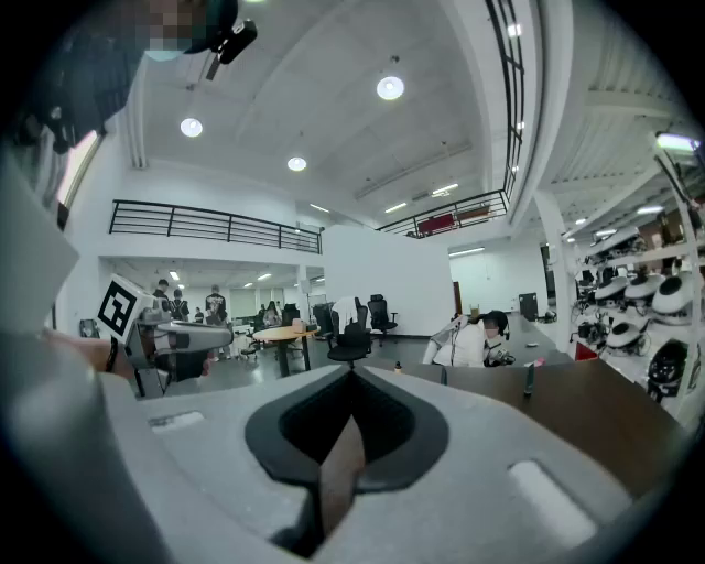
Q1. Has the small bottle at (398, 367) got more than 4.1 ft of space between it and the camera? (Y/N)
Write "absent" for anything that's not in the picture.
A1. N.

